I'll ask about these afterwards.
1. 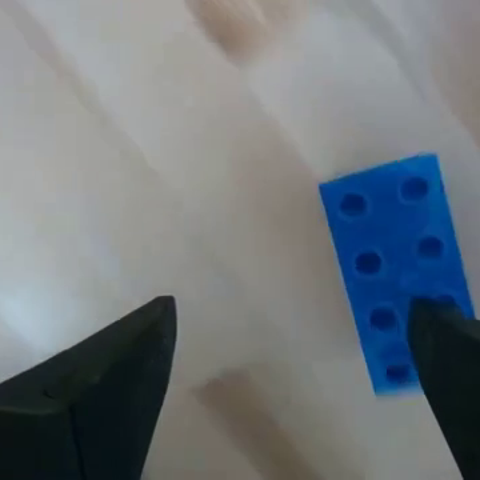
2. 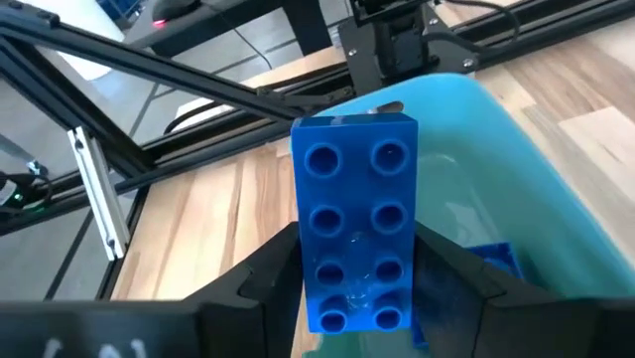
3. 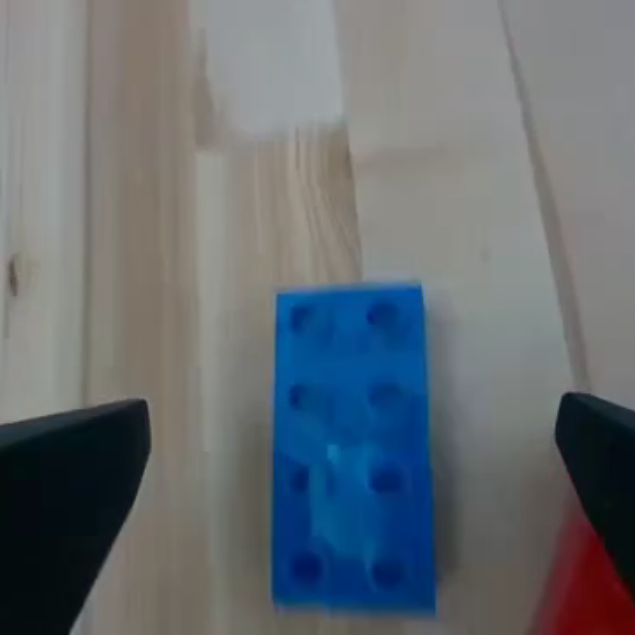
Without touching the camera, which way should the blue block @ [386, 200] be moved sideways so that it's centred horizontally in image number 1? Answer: Left.
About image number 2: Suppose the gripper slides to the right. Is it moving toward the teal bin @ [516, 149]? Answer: Yep.
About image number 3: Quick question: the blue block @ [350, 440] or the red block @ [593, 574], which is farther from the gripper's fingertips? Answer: The red block.
